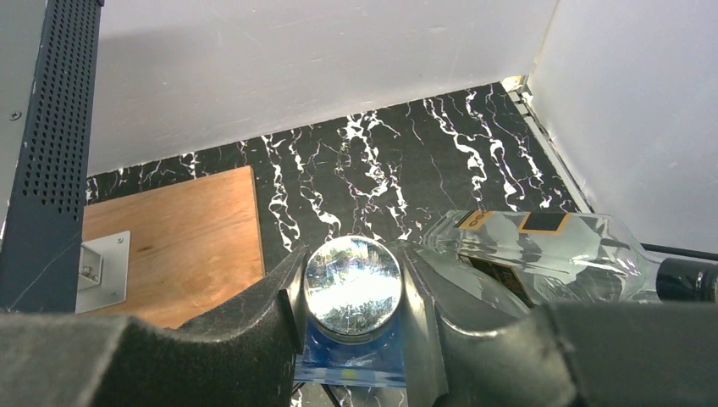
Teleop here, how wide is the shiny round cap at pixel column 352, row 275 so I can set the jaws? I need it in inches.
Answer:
1.3in
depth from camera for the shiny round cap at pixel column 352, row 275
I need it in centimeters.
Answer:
12.2cm
